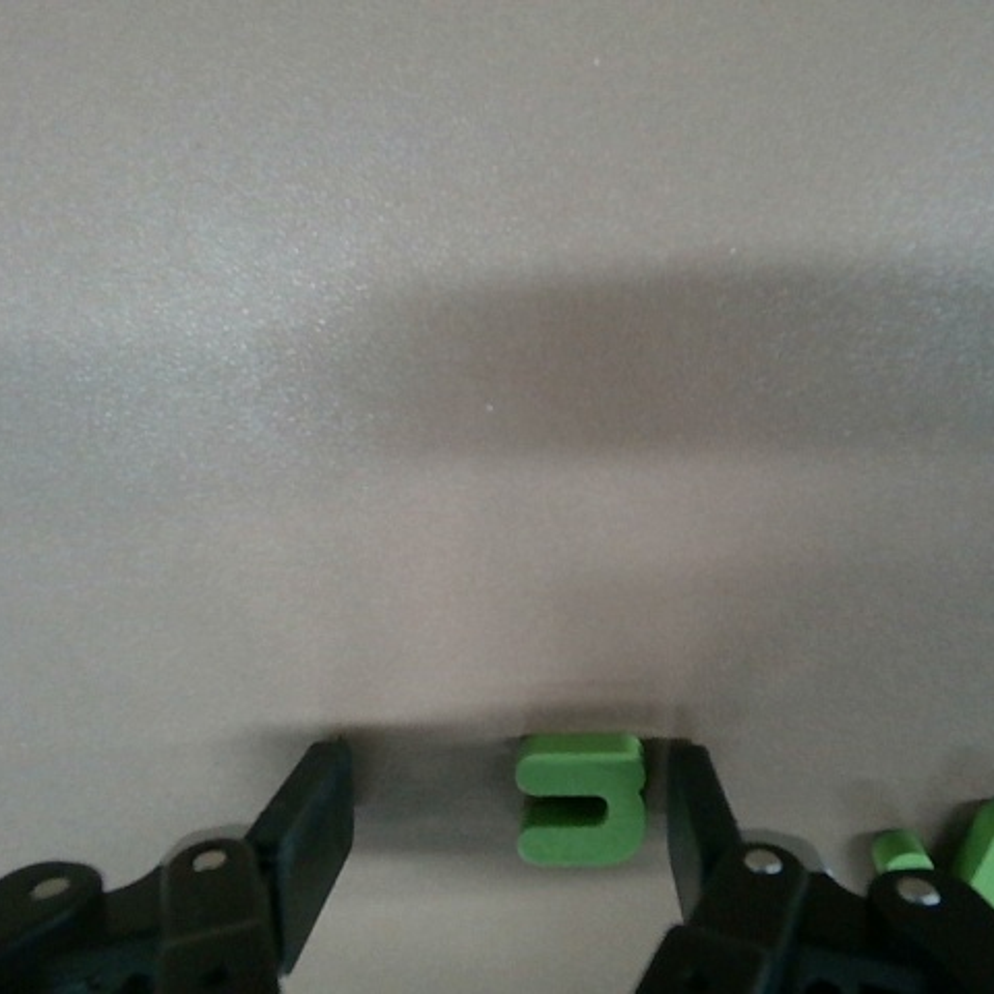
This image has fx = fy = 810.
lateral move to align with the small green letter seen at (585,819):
1.6 centimetres to the right
